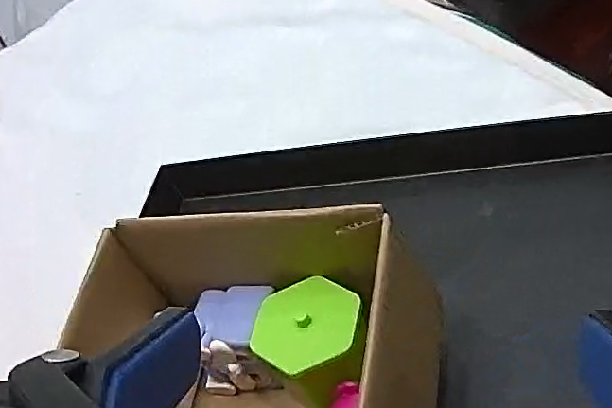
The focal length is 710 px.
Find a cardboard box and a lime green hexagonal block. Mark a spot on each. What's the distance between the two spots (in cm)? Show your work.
Cardboard box: at (148, 265), depth ~ 35.1 cm
Lime green hexagonal block: at (311, 325), depth ~ 31.4 cm
Offset in the image plane ~ 9.2 cm
Depth offset = 35.1 - 31.4 = 3.7 cm
Distance = sqrt(offset in the image plane**2 + depth offset**2) = sqrt(9.2**2 + 3.7**2) = 9.9 cm
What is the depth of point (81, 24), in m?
0.724
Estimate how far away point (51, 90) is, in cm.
63.8
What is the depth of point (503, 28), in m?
0.625
